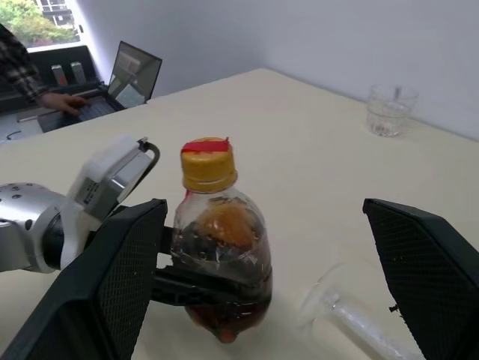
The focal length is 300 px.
Which is nearer to bumping into the top border of the picture: the bottle at (220, 238) or the yellow cap at (206, 157)?
A. the yellow cap
B. the bottle
Answer: A
Taking image rows numbered from the bottom, is the row of the yellow cap at (206, 157) minus the row of the bottle at (220, 238) positive or negative?
A. negative
B. positive
Answer: B
